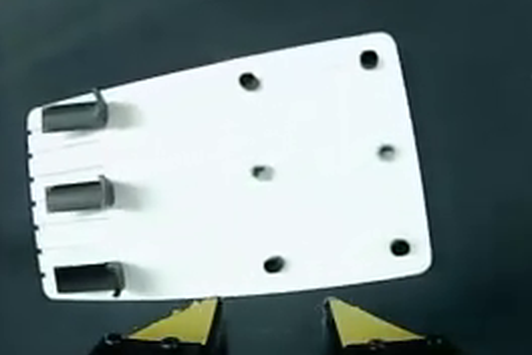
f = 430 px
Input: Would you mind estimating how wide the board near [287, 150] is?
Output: Approximately 6.3 inches
